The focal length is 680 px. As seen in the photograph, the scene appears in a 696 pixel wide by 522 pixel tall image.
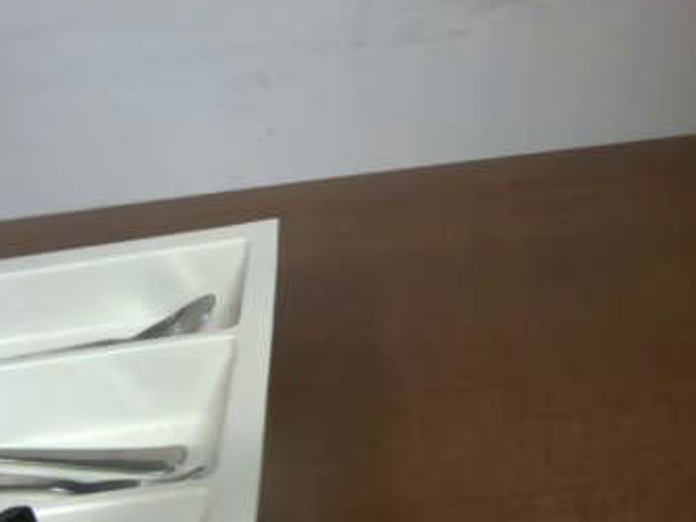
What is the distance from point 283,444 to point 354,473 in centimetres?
4.3

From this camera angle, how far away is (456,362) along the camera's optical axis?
37.4cm

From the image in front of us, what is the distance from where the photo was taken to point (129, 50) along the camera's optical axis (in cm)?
58.3

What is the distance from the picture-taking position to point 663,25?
568 millimetres

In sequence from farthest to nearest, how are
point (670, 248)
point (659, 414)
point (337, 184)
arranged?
point (337, 184) → point (670, 248) → point (659, 414)

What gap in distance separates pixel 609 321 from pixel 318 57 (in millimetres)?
339

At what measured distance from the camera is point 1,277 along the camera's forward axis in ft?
1.46

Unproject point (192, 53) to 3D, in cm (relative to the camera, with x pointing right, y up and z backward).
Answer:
(-13.1, 17.5, -58.5)

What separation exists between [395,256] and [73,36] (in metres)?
0.34

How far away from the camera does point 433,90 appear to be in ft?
1.96

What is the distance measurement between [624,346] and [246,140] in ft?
1.27

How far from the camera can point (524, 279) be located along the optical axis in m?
0.43

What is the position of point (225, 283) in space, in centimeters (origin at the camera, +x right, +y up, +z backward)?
(-7.9, -1.5, -44.0)

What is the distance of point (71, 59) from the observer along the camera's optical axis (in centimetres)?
58.7

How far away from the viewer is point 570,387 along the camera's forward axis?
345 mm

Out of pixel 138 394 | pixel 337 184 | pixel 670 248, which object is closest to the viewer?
pixel 138 394

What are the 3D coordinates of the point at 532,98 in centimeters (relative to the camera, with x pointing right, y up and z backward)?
(16.4, 14.3, -59.9)

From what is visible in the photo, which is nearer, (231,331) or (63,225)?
(231,331)

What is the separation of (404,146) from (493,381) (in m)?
0.32

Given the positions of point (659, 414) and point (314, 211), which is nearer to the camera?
point (659, 414)

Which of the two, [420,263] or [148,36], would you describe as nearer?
[420,263]

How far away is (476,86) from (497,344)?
0.960ft

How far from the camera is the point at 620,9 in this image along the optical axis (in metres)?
0.56
